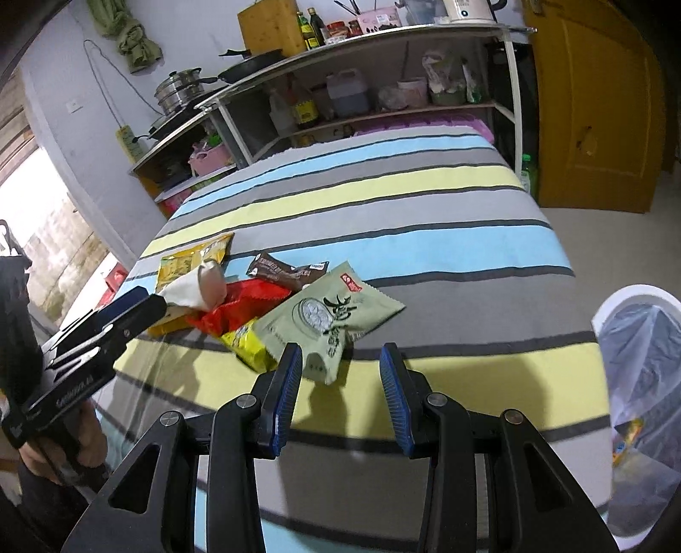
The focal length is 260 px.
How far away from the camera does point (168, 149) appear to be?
102.1 centimetres

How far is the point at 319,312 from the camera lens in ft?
0.497

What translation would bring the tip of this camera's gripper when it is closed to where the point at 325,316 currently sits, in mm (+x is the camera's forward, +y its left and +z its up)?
(21, 9, 19)

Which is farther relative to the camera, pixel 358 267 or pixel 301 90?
pixel 301 90

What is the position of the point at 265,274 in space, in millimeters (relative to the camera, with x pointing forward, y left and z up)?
(202, 58, 9)

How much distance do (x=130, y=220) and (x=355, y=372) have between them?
149.6 centimetres

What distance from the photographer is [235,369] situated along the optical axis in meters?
0.165

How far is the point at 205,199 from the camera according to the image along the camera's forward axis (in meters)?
0.423

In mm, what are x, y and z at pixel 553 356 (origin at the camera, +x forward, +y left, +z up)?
(102, -115, -38)

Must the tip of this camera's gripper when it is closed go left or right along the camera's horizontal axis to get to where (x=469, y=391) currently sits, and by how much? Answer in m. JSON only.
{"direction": "right", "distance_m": 0.063}

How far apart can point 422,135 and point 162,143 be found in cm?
112.4

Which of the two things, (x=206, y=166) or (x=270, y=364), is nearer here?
(x=270, y=364)

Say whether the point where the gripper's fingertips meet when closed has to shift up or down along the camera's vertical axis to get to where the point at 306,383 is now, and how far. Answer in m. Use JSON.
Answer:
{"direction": "down", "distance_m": 0.020}

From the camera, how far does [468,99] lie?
748 mm

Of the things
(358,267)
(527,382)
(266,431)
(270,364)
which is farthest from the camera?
(358,267)

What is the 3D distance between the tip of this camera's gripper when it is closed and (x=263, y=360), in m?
0.043

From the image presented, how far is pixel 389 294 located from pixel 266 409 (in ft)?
0.364

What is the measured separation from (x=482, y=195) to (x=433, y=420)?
0.202 meters

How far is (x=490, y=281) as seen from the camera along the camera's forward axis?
0.145 m

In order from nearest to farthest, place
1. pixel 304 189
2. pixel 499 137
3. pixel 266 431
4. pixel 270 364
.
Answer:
pixel 266 431 → pixel 270 364 → pixel 304 189 → pixel 499 137

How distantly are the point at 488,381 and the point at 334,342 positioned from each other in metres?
0.084

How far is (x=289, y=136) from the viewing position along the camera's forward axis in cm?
108.9

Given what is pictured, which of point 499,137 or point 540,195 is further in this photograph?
point 499,137

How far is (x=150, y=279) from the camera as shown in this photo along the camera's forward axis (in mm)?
308

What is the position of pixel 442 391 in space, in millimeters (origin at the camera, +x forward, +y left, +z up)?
(116, -51, -52)

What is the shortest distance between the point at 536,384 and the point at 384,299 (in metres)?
0.105

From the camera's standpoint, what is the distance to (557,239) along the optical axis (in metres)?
0.148
